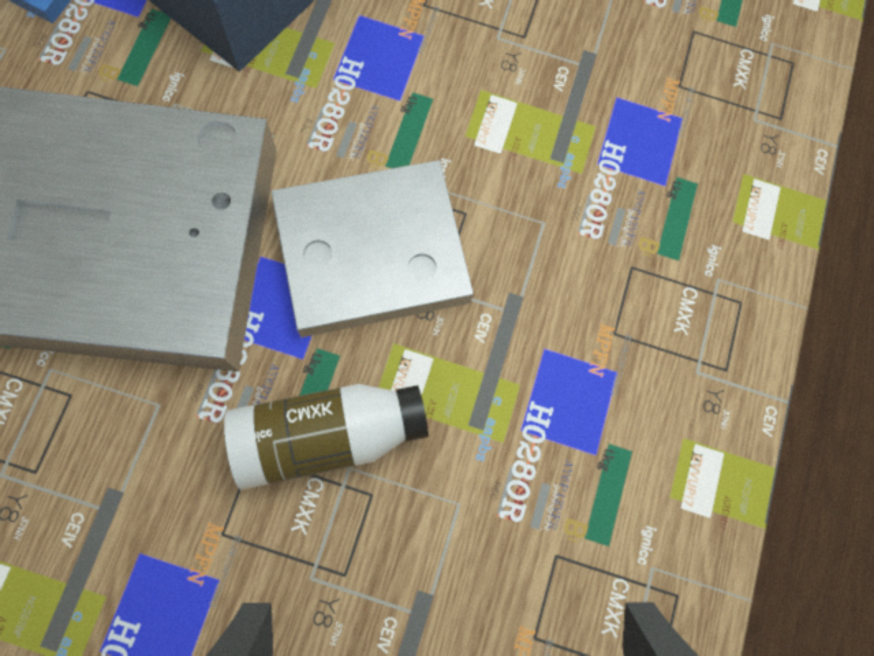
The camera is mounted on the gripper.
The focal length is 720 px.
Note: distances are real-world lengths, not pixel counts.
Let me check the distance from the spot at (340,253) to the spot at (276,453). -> approx. 12cm
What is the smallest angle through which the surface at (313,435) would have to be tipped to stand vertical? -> approx. 81 deg
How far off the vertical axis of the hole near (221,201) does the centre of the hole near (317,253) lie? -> approx. 6cm
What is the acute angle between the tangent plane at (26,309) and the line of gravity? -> approx. 90 deg
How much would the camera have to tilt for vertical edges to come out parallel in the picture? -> approx. 75 deg
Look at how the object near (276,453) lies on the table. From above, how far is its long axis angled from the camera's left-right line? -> approx. 12 deg
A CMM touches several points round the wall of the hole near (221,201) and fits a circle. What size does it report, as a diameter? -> approx. 1cm
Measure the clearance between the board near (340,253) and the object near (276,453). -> approx. 4cm
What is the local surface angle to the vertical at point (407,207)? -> approx. 90 deg
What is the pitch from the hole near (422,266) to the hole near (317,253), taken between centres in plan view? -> approx. 6cm
